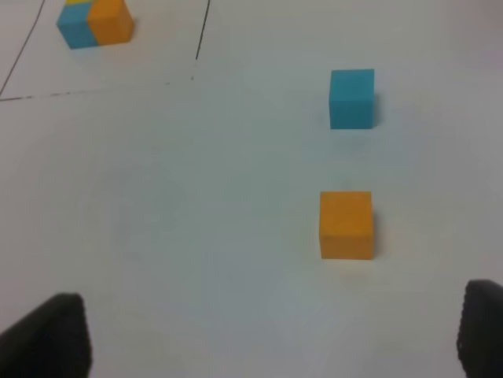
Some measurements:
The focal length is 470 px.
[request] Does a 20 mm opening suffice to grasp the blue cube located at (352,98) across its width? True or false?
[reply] false
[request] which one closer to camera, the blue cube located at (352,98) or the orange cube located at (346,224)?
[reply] I'd say the orange cube.
